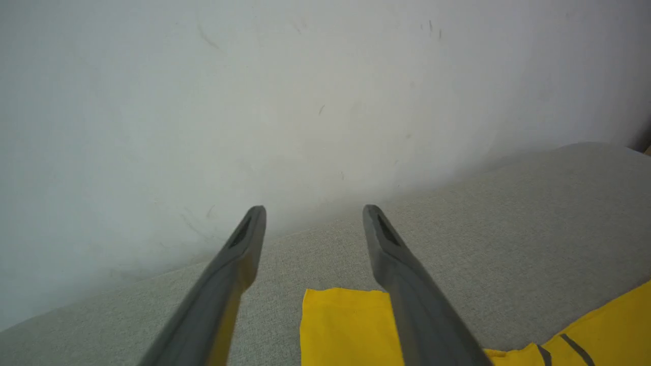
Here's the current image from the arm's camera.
(1) Which of the garment located at 341,326 and point 384,184 is at the front, depth-wise?
a: the garment located at 341,326 b: point 384,184
Solution: a
(2) Which of point 226,205 and point 115,349 is at the front, depth-wise?
a: point 115,349 b: point 226,205
Solution: a
(3) Which of point 465,342 and point 126,339 is at the front, depth-wise?
a: point 465,342 b: point 126,339
Solution: a
